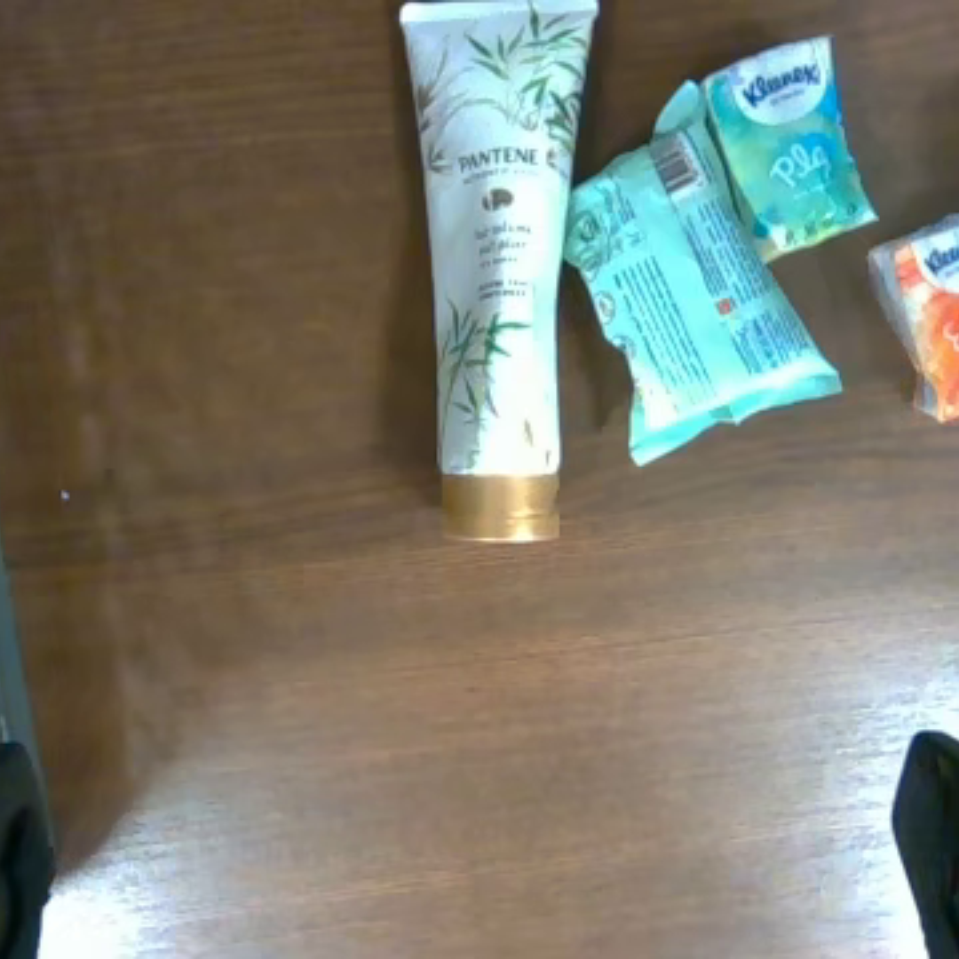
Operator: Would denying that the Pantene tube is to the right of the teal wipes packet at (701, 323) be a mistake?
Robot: no
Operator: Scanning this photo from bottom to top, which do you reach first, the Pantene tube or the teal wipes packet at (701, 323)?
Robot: the teal wipes packet
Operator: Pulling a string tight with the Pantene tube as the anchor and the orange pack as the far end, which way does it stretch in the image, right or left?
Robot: right
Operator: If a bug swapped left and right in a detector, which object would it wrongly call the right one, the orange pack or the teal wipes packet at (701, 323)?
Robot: the teal wipes packet
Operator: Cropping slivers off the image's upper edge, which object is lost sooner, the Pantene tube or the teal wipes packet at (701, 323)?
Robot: the Pantene tube
